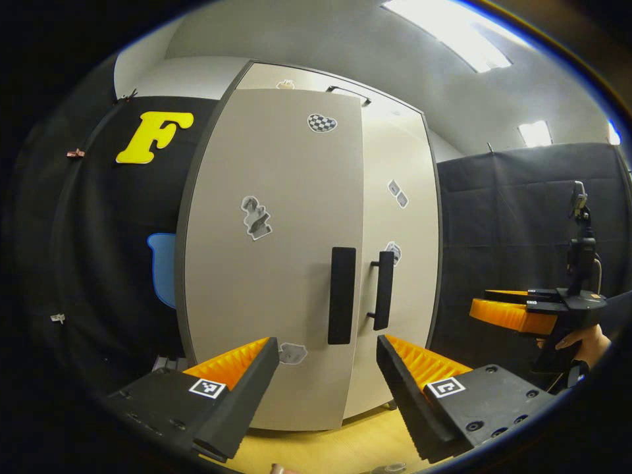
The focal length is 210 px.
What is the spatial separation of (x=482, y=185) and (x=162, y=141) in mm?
1617

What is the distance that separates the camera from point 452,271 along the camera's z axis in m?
1.01

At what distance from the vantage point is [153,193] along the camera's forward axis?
580mm

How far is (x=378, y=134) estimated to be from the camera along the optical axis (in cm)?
44.5

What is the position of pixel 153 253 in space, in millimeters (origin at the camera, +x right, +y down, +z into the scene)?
(-572, 63, 577)

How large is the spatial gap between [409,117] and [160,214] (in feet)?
2.96

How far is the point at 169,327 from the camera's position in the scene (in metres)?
0.58

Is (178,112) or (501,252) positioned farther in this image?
(501,252)

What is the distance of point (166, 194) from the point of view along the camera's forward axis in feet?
2.01

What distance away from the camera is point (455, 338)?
0.88 meters

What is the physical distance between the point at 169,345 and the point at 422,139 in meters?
1.19

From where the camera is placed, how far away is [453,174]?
1.09m

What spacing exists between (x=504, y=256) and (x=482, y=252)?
0.14 m

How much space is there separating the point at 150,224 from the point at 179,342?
0.51m

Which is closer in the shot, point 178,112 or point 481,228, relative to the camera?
point 178,112

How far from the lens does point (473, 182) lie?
38.18 inches

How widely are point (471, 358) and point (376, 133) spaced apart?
1318mm

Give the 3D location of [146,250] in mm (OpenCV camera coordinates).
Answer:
(-595, 50, 560)

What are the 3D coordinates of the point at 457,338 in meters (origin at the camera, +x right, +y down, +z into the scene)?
(0.795, 0.659, 0.867)

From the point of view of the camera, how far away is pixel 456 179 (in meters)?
1.07
